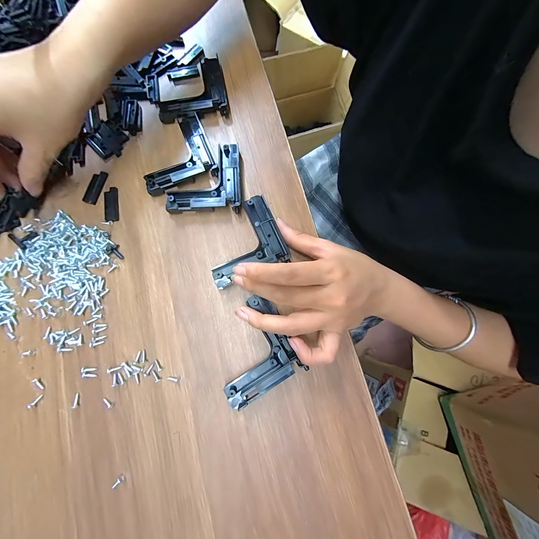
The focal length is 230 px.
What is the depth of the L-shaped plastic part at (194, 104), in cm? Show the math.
Opposite edges: (158, 104), (229, 104)
Physical span: about 7.9 cm
Span in the image = 229 - 158 = 71 px
Distance = focal length * physical span / span in the image = 230 * 7.9 / 71 = 25.6 cm
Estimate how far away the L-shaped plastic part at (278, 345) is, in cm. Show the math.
Opposite edges: (247, 299), (292, 375)
Physical span: about 7.8 cm
Span in the image = sqrt((292 - 247)^2 + (375 - 299)^2) = 88 px
Distance = focal length * physical span / span in the image = 230 * 7.8 / 88 = 20.4 cm
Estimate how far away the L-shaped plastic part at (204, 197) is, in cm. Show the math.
Opposite edges: (167, 192), (241, 192)
Physical span: about 7.6 cm
Span in the image = 241 - 167 = 74 px
Distance = focal length * physical span / span in the image = 230 * 7.6 / 74 = 23.6 cm
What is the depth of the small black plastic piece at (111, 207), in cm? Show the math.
Opposite edges: (111, 187), (112, 222)
Physical span: about 3.6 cm
Span in the image = sqrt((112 - 111)^2 + (222 - 187)^2) = 35 px
Distance = focal length * physical span / span in the image = 230 * 3.6 / 35 = 23.7 cm
